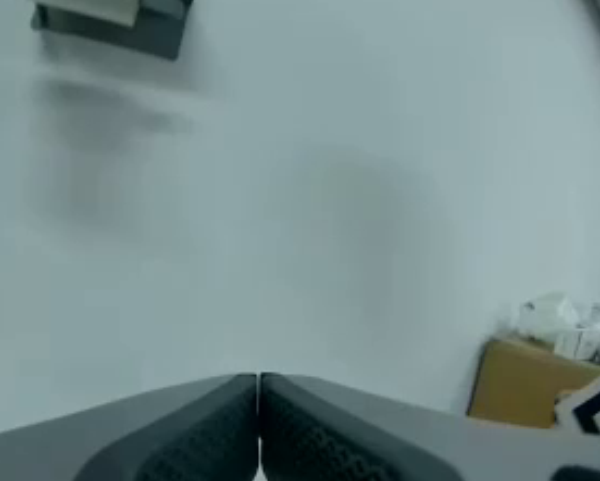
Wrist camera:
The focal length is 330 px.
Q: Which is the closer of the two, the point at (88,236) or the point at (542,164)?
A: the point at (88,236)
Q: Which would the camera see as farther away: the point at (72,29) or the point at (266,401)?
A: the point at (72,29)
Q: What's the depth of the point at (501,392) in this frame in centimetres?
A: around 66.5 cm
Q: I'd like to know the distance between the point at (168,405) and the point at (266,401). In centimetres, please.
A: around 3.2 cm
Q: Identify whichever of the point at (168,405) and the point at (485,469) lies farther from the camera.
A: the point at (168,405)
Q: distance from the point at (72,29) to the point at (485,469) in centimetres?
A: around 46.5 cm
